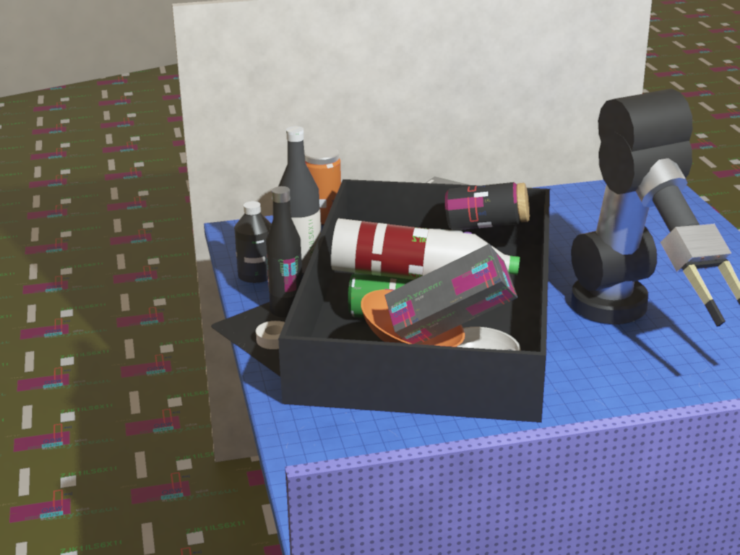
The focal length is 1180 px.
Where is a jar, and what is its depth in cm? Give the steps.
Position in the image: (486, 206)
Edges: (446, 209), (527, 201)
Size in pixels = √((527 - 446)² + (209 - 201)²) = 81 px
True size ≈ 14.9 cm
Distance = focal length · true size / size in pixels = 1180 · 14.9 / 81 = 217.1 cm
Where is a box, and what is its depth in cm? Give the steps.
Position in the image: (450, 295)
Edges: (392, 322), (507, 268)
Size in pixels = √((507 - 392)² + (322 - 268)²) = 127 px
True size ≈ 19.5 cm
Distance = focal length · true size / size in pixels = 1180 · 19.5 / 127 = 181.2 cm
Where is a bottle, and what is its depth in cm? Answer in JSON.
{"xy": [401, 249], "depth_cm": 196.2}
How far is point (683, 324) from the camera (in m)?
2.036
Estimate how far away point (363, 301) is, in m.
1.879
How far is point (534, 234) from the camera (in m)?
2.291
